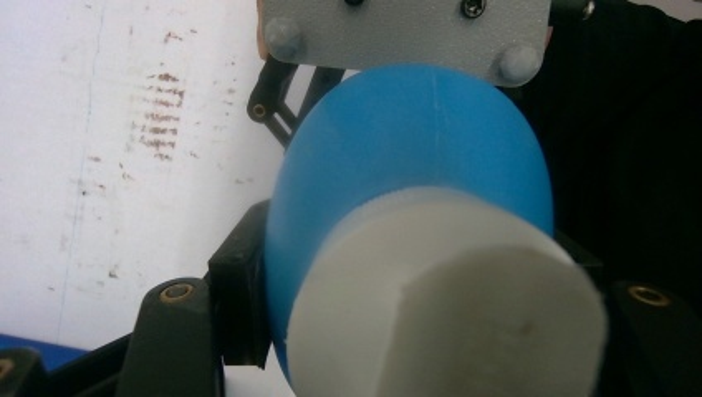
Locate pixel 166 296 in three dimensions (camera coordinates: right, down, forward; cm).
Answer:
(-3.7, 2.0, 7.2)

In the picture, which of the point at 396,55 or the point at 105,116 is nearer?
the point at 396,55

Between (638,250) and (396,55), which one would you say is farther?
(638,250)

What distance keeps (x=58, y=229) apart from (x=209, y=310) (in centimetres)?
34.0

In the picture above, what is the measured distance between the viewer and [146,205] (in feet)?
1.030

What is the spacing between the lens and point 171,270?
0.320 metres

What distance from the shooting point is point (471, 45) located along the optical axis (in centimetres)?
9.2

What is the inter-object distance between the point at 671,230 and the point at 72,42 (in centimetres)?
54.6

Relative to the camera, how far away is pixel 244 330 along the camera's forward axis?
78mm

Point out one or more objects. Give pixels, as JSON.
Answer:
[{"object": "white cap", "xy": [447, 305]}]

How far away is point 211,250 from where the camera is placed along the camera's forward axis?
318 millimetres

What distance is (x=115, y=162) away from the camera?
0.310 metres

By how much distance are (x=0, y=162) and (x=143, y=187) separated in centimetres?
12.5

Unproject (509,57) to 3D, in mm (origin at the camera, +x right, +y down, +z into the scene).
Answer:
(40, -36, 91)

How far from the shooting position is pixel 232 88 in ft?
0.993

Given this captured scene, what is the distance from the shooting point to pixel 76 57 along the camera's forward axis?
0.300 metres

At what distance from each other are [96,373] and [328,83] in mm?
105

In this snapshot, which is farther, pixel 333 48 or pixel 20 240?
pixel 20 240
